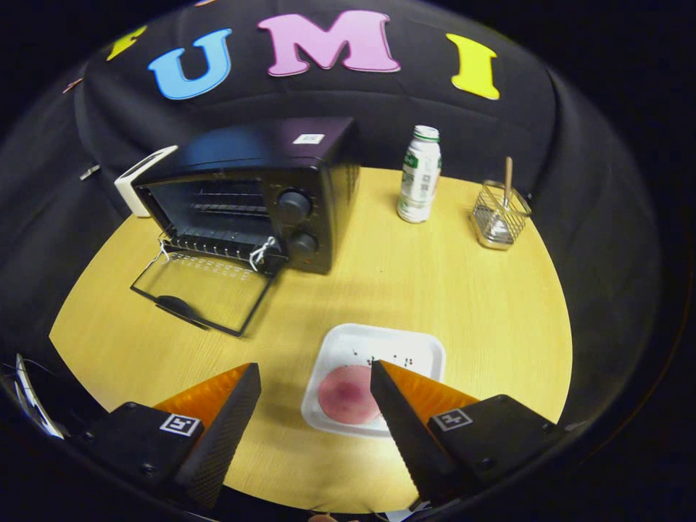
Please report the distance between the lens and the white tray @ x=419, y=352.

0.269 m

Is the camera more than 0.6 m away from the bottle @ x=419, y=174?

no

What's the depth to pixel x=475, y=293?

0.326 m

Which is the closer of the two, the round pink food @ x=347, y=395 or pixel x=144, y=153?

the round pink food @ x=347, y=395

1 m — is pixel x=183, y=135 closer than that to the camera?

yes

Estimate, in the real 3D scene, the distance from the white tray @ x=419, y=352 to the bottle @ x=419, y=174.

0.308 m

